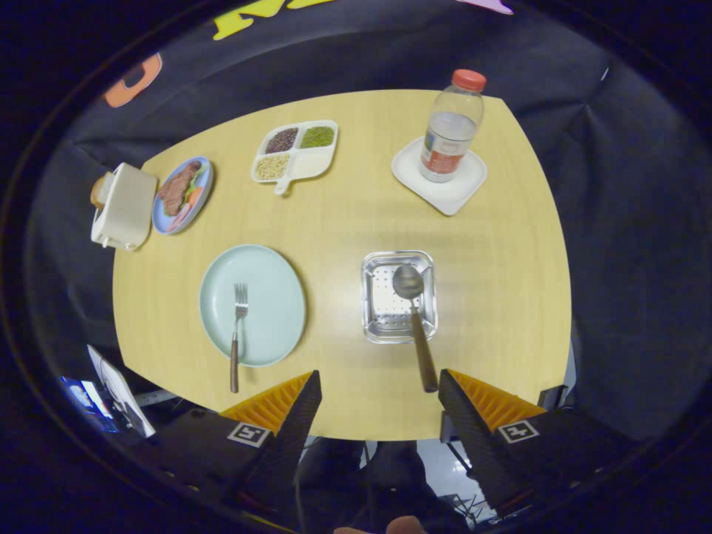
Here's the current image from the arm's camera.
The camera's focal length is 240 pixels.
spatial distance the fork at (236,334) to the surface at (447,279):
0.340 m
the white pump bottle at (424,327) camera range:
white pump bottle not visible
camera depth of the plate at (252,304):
0.357 m
